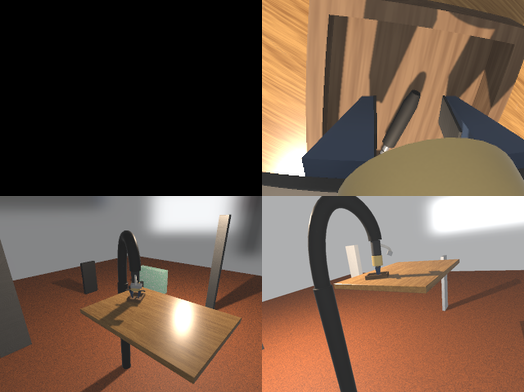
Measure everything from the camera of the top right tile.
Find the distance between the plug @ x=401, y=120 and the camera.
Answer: about 5.0 in
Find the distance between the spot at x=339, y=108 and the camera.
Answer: about 5.1 in
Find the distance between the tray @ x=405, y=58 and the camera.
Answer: about 4.7 in
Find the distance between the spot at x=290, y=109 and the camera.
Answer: about 5.2 in
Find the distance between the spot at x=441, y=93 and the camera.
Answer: about 5.1 in
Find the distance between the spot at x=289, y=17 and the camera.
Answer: about 4.2 in
